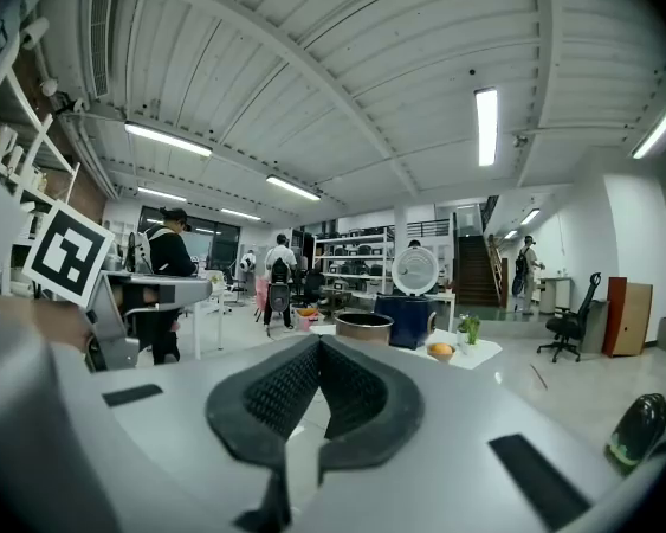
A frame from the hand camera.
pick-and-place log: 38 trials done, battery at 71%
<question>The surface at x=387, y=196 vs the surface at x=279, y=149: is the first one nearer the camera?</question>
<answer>no</answer>
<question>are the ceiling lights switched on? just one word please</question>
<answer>yes</answer>
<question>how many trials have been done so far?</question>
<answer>38 trials have been done so far.</answer>
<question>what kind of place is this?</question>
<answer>it's a big indoor workspace with white walls, shelves and a staircase at the back.</answer>
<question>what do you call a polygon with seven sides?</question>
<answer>a heptagon</answer>
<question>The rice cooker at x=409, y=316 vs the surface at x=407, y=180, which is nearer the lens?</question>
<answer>the rice cooker at x=409, y=316</answer>
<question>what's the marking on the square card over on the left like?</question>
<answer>a black and white blocky marker pattern</answer>
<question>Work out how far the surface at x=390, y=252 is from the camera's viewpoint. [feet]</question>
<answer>approximately 12.3 ft</answer>
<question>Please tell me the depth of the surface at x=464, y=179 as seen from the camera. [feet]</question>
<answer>approximately 9.0 ft</answer>
